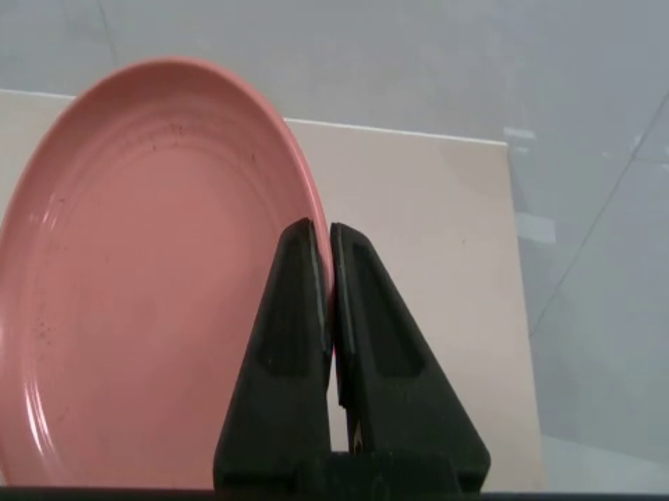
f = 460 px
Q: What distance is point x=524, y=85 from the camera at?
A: ~61.4 centimeters
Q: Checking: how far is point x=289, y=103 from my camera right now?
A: ~69.2 centimeters
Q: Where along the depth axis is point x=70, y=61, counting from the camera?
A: ~70.9 centimeters
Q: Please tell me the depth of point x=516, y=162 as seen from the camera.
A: ~69.2 centimeters
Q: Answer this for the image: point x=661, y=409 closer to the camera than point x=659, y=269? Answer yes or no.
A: No
